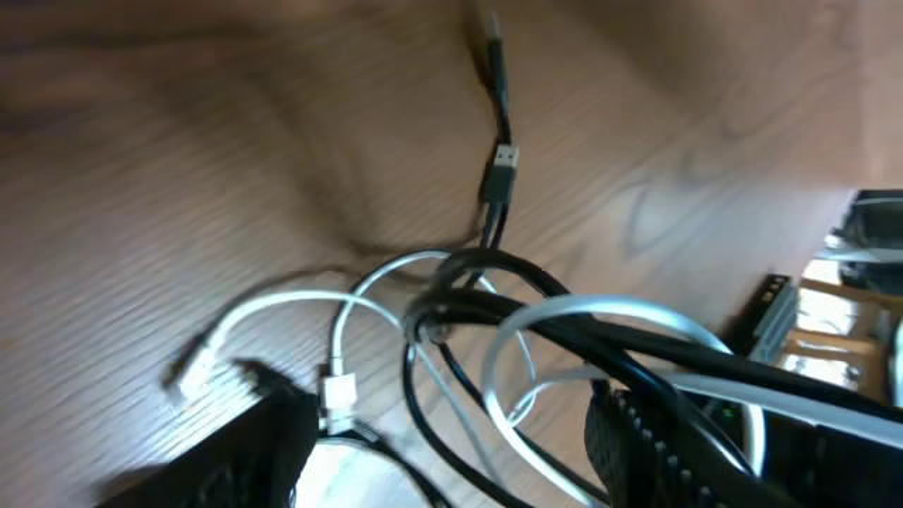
> Give the straight-line distance between the black plug at pixel (497,178) and the tool tip. No need to be exact.
18 cm
> Give the straight-line distance between the white plug at pixel (198,370) and the tool tip. No need to be exact.
13 cm
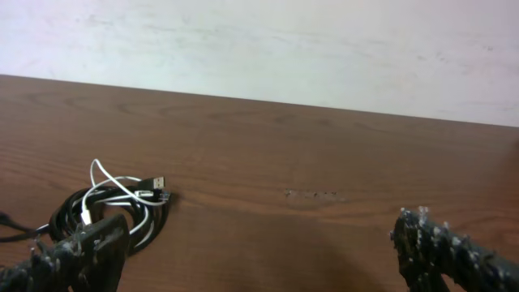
> Give the straight-line distance between the faint scuff at pixel (312,195) and the tool tip. No need to be exact.
27 cm
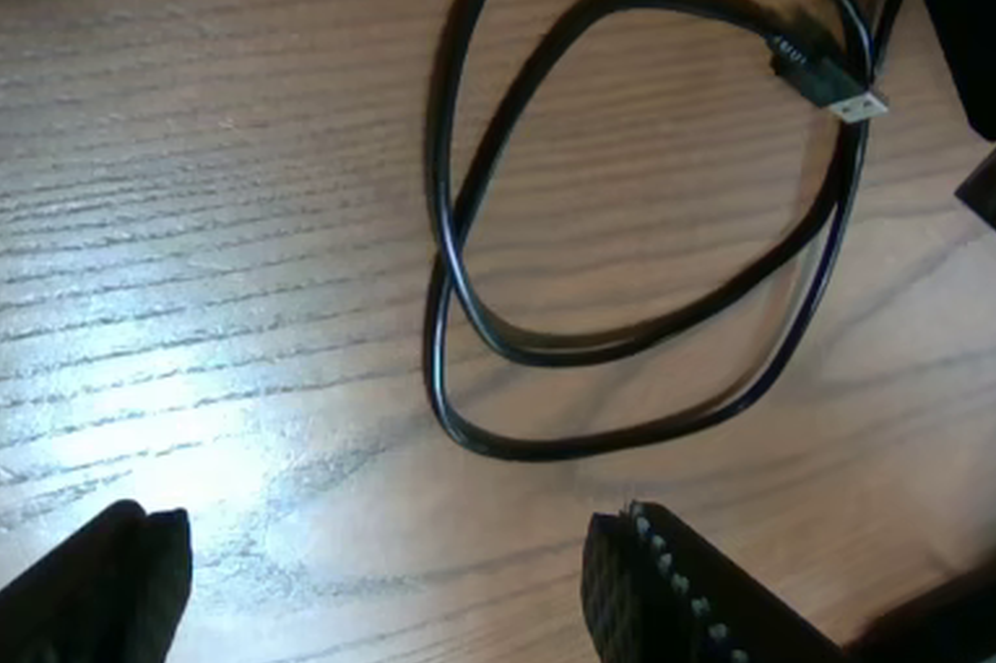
> Give the straight-line distance between the silver-tipped plug at pixel (830,66) and the tool tip. No need to be exact.
20 cm
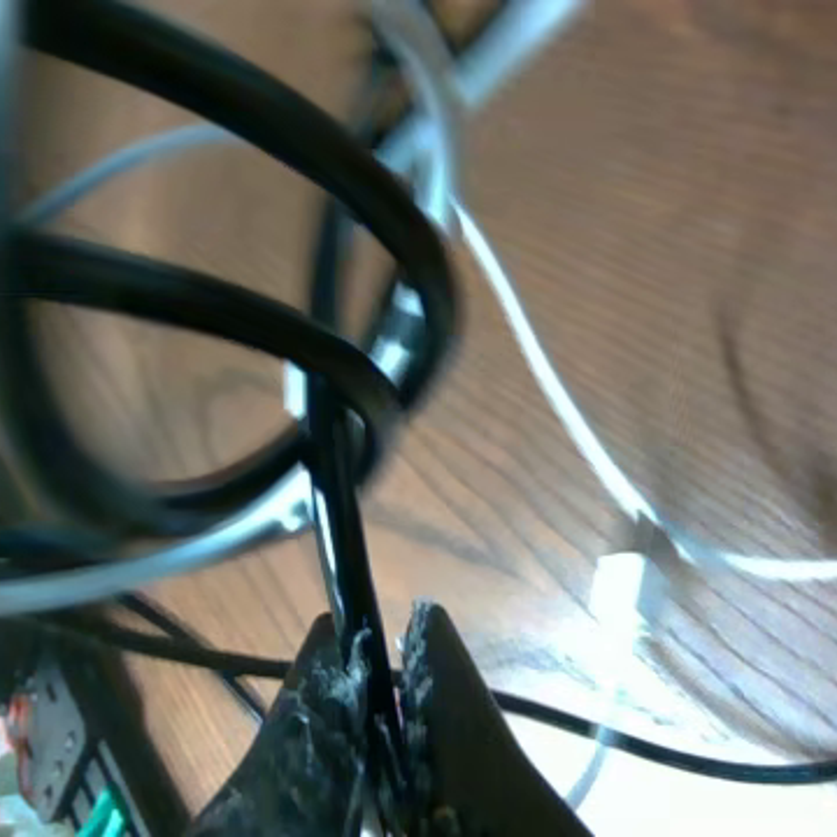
> Give the straight-line distance between the small white plug at pixel (626,584) and the tool tip. No need to be exact.
15 cm
